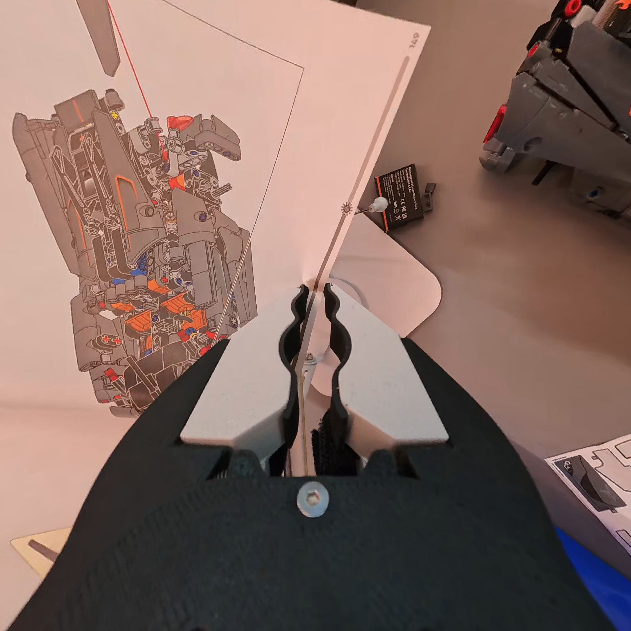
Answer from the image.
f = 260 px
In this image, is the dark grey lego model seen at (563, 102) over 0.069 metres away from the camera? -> Yes.
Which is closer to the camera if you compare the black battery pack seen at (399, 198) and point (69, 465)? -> Looks like point (69, 465).
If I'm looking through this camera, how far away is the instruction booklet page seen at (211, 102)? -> I'd estimate 0.125 metres.
